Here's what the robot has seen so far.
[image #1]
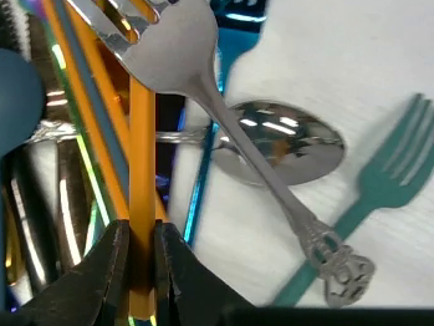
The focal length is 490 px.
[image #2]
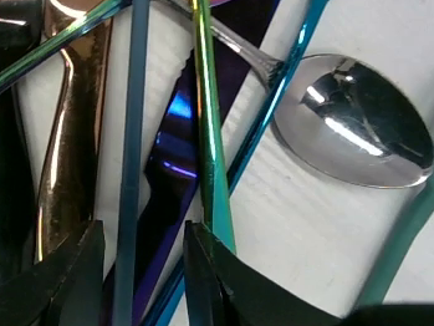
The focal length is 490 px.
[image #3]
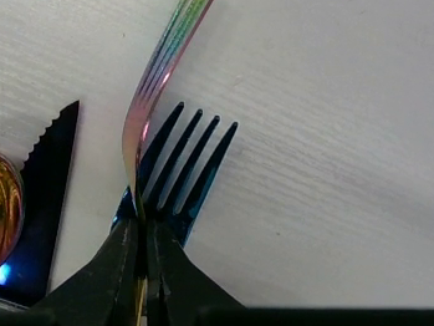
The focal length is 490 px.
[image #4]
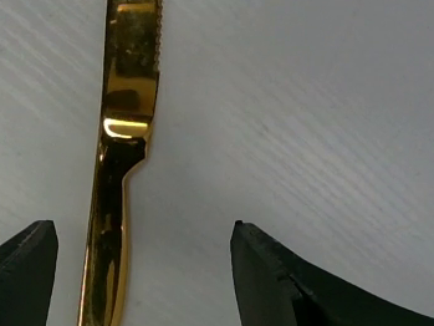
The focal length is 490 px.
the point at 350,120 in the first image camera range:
21.2 centimetres
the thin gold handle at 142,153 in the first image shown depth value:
13.4 centimetres
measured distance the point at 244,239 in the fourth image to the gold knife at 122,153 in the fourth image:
6.2 centimetres
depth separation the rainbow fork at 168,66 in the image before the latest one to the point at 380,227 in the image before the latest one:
2.5 centimetres
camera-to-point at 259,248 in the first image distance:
21.7 centimetres
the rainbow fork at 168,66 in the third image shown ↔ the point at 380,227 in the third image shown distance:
8.6 centimetres
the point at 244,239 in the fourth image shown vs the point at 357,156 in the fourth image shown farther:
the point at 357,156 in the fourth image shown
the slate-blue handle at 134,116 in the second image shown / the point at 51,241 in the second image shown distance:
4.6 centimetres
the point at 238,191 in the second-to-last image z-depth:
15.5 centimetres
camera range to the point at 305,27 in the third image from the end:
15.2 centimetres
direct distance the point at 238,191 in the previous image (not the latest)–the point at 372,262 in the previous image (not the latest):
5.2 centimetres
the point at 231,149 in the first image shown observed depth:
20.0 centimetres
